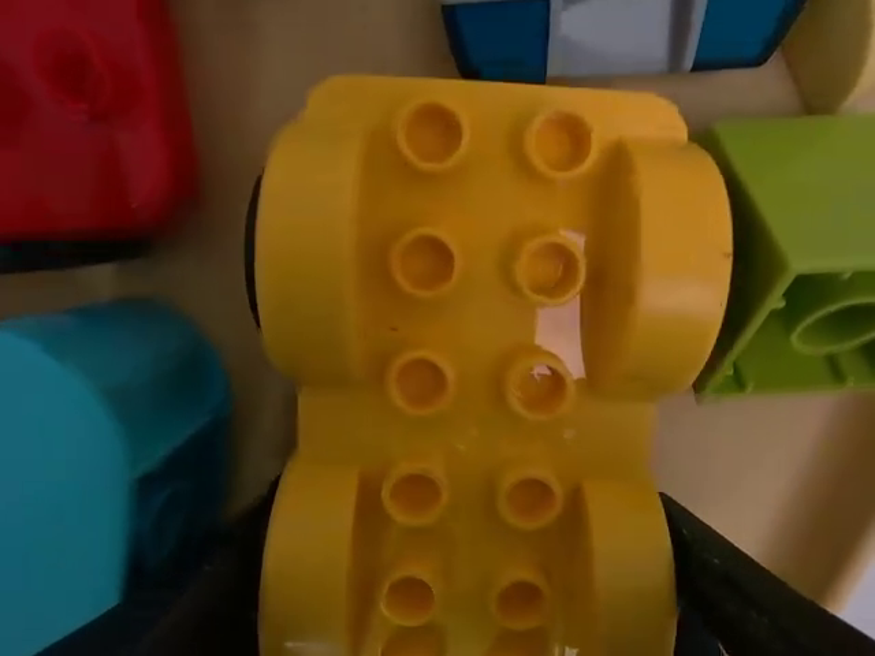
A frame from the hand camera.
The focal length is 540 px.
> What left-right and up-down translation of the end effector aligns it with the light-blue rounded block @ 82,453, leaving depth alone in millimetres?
Move 46mm to the left and 31mm up.
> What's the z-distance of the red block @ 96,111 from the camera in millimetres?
67mm.
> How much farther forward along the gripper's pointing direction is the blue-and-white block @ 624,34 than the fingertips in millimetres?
16mm from the fingertips.
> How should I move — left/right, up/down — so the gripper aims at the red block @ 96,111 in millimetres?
46mm to the left and 68mm up, then it's aligned.
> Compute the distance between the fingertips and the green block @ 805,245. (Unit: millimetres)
69mm in a straight line.
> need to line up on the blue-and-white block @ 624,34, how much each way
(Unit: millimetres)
24mm to the right and 78mm up.
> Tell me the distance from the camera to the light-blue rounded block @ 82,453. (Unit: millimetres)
Estimated at 65mm.
